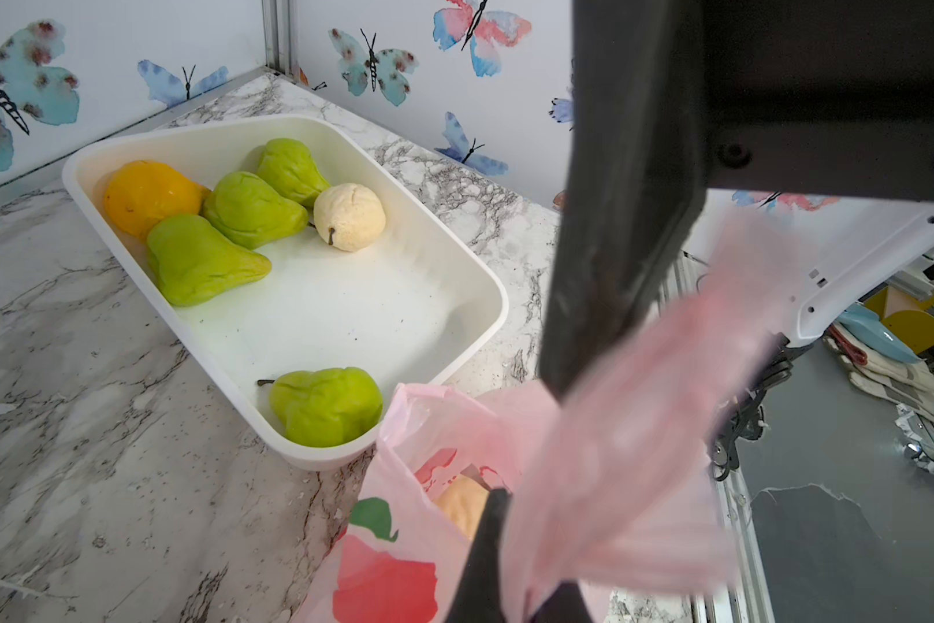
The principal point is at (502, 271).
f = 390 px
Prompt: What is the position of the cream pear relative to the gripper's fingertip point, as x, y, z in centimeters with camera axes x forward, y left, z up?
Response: (31.2, 16.8, 11.4)

